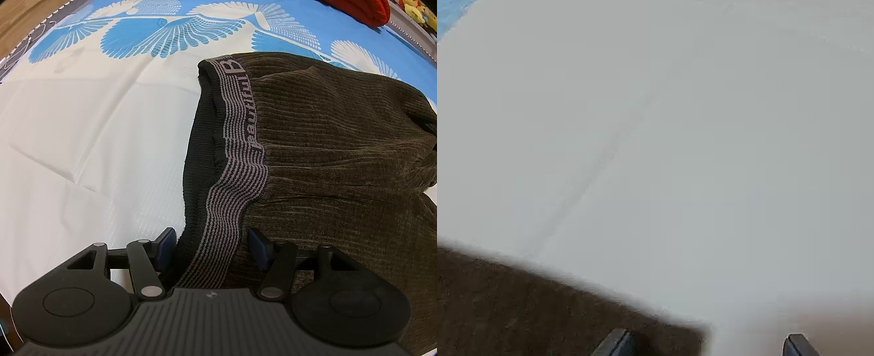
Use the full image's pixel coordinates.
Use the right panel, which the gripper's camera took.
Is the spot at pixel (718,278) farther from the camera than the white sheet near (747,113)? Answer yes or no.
no

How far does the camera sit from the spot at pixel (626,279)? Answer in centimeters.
approx. 19.0 cm

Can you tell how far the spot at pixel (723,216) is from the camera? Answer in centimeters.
approx. 20.0 cm

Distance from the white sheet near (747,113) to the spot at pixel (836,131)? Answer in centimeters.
approx. 4.3 cm

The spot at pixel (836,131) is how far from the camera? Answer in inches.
approx. 8.6 in

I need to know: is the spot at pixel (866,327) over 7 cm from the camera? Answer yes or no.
yes

